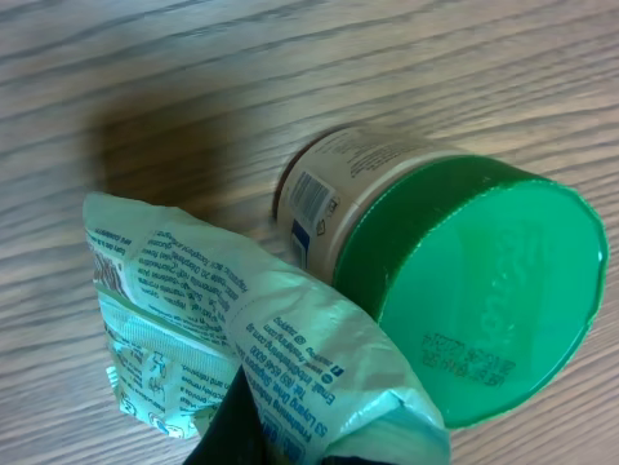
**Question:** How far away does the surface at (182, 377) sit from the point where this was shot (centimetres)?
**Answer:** 10.6 cm.

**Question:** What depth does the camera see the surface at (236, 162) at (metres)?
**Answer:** 0.150 m.

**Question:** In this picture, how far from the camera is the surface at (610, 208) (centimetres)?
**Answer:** 22.1 cm.

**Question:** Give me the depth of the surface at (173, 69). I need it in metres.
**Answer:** 0.133 m.

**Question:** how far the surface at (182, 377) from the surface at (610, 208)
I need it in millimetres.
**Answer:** 229 mm.

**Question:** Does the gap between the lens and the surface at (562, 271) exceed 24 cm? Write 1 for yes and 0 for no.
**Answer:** 0

